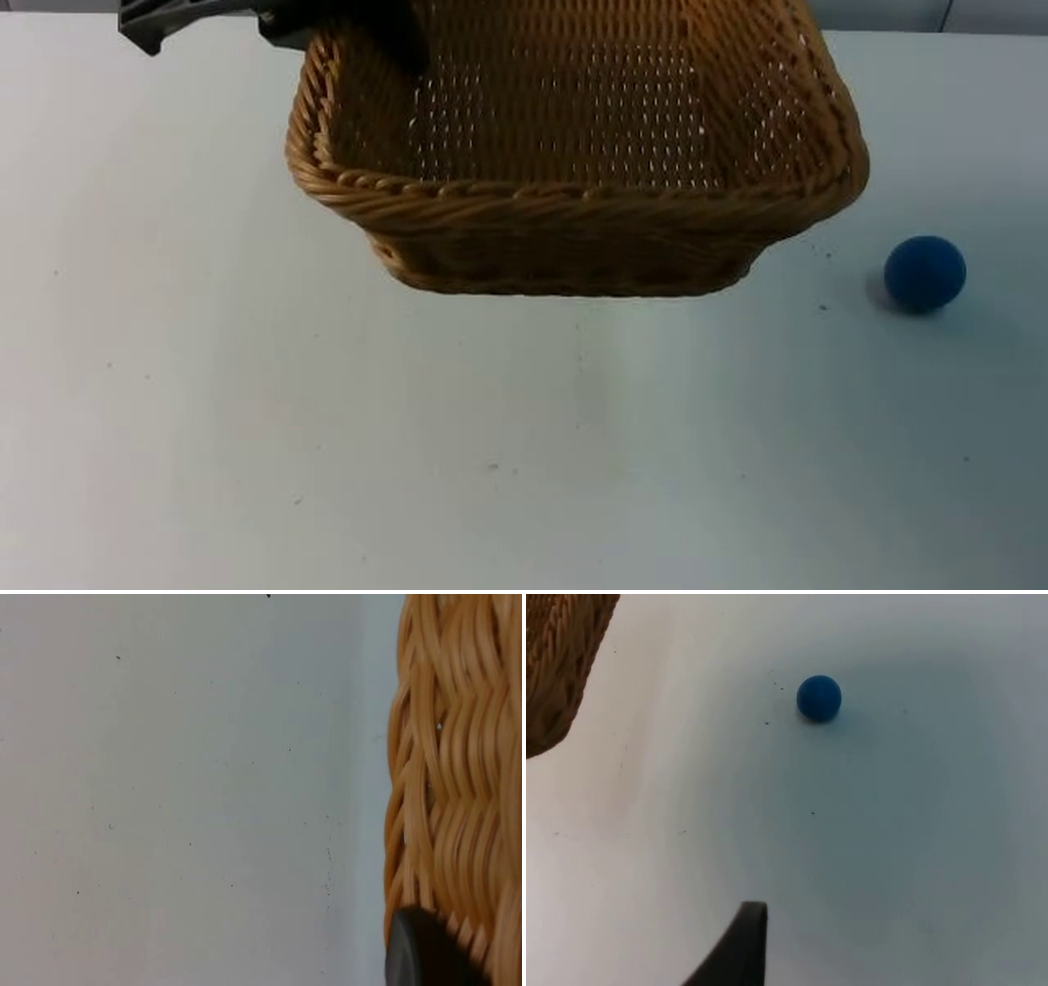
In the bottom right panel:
Can you estimate how wide the ball located at [819, 697] actually is? No need to be exact. Don't use digits.
four centimetres
How far from the camera would you say the ball located at [819, 697] is? No need to be exact. Don't use digits.
forty-six centimetres
